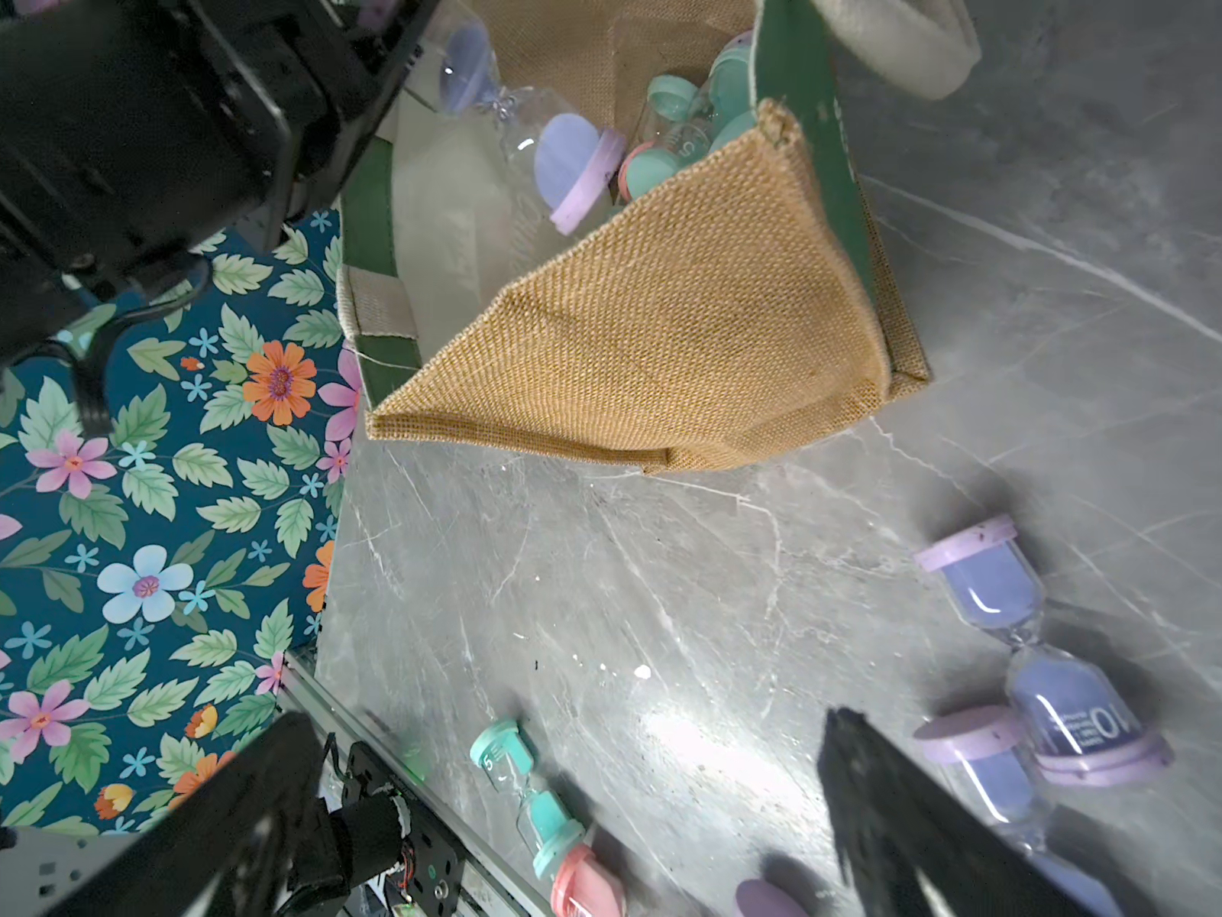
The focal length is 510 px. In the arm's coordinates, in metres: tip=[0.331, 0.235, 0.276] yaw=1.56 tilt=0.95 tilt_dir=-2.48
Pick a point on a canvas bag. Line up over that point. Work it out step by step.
Canvas bag: pixel (711, 335)
Spot straight below the gripper: (862, 630)
Error right in the image ≈ -0.007 m
Error up in the image ≈ 0.113 m
Image right, in the arm's axes = (cos(yaw), sin(yaw)) = (cos(1.56), sin(1.56)) = (0.011, 1.000)
Image up, in the arm's axes = (-sin(yaw), cos(yaw)) = (-1.000, 0.011)
Move = error right · image right + error up · image up = -0.007 · (0.011, 1.000) + 0.113 · (-1.000, 0.011) = (-0.113, -0.006) m
Target = tip + move = (0.331, 0.235) + (-0.113, -0.006) = (0.218, 0.229) m
Distance to move = √((-0.113)² + (-0.006)²) = 0.113 m
Already lined up (within 0.02 m)? 0.113 ≥ 0.02, so no
